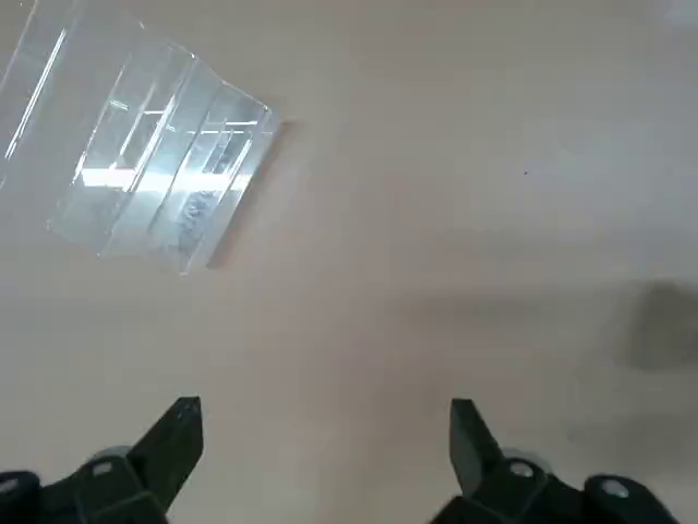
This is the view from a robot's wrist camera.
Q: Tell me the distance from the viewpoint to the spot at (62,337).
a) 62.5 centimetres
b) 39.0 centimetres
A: a
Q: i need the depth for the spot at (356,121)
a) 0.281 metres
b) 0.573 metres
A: b
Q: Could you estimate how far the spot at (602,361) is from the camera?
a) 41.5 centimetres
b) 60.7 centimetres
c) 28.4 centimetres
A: b
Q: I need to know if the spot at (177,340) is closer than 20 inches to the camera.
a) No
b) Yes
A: a
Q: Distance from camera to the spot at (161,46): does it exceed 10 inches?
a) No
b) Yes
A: b
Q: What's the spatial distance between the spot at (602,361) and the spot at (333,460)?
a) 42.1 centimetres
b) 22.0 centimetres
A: a
